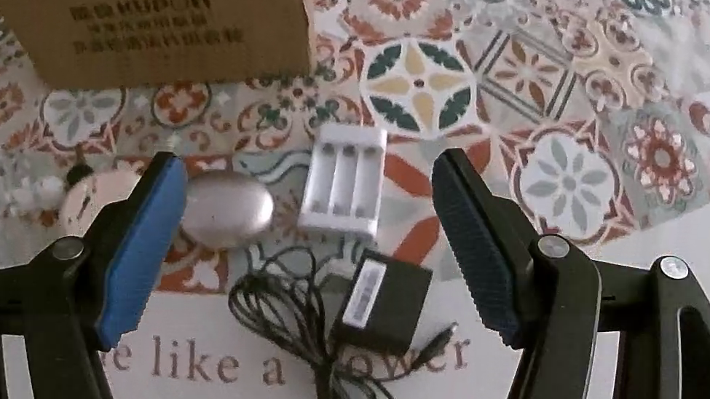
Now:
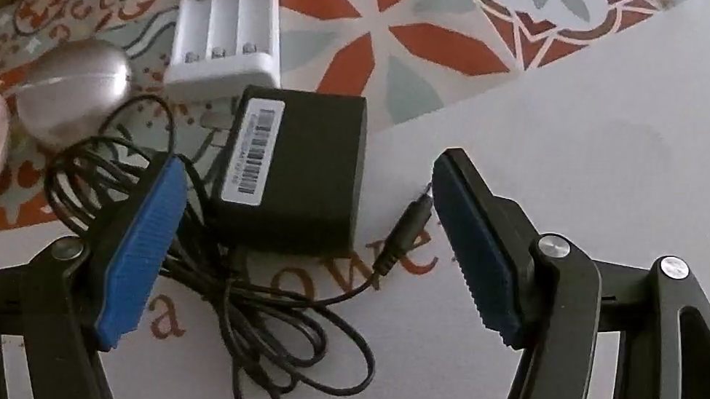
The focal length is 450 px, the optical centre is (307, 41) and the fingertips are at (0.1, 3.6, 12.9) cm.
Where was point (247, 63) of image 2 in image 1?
[360, 225]
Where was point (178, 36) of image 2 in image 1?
[308, 184]
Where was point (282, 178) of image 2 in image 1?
[378, 313]
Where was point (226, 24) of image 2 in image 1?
[345, 183]
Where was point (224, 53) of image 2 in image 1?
[342, 210]
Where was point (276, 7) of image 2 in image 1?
[381, 178]
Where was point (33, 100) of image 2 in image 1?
[195, 210]
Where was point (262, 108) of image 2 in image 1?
[372, 268]
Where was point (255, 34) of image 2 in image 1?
[365, 199]
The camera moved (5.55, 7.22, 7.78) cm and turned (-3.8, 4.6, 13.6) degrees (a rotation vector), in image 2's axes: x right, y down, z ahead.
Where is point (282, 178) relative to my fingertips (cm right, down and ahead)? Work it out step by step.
Match in image 1: (378, 313)
Lens distortion: too large to triangulate
Depth by eye ~ 12.3 cm
Right of the camera ~ -0.7 cm
Down from the camera ~ 3.9 cm
Offset = (right, down, depth) - fingertips = (-0.7, 3.9, 12.3) - (0.1, 3.6, 12.9) = (-0.8, 0.3, -0.6) cm
Would closing now pinch that exact spot? yes
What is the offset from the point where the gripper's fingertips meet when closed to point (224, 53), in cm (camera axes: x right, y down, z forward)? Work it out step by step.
Match in image 1: (342, 210)
Lens distortion: small
Corrected for the turn = (342, 210) rotated by (3.8, -4.6, -13.6) degrees = (340, 168)
Disparity in x = 340 - 224 = 116 px
Pixels from centre = 340 - 307 = 33 px
Depth = (focal length * move right - pixels from centre * move ahead) / disparity = (450 * 5.55 - 33 * 7.78) / 116 = (2497.5 - 256.74) / 116 = 2240.76 / 116 = 19.3 cm
Right of the camera = (x - centre x) * depth / focal length = (224 - 307) * 19.3 / 450 = -3.6 cm
Down from the camera = (y - centre y) * depth / focal length = (53 - 41) * 19.3 / 450 = 0.5 cm
Offset = (right, down, depth) - fingertips = (-3.6, 0.5, 19.3) - (0.1, 3.6, 12.9) = (-3.7, -3.1, 6.4) cm
Would closing now pinch that exact spot? no
